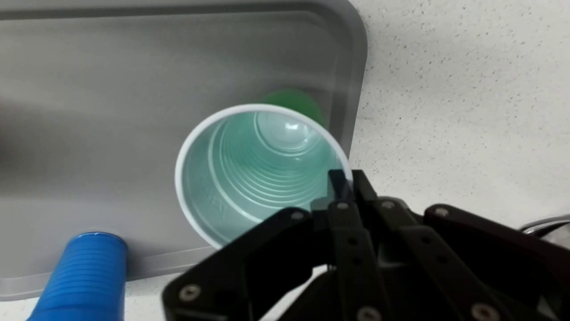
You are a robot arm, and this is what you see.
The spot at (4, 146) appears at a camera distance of 264 millimetres.
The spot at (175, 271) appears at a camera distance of 386 millimetres.
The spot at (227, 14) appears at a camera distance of 242 millimetres.
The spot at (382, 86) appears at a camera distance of 313 millimetres.
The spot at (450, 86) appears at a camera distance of 330 millimetres.
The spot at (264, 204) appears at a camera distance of 220 millimetres.
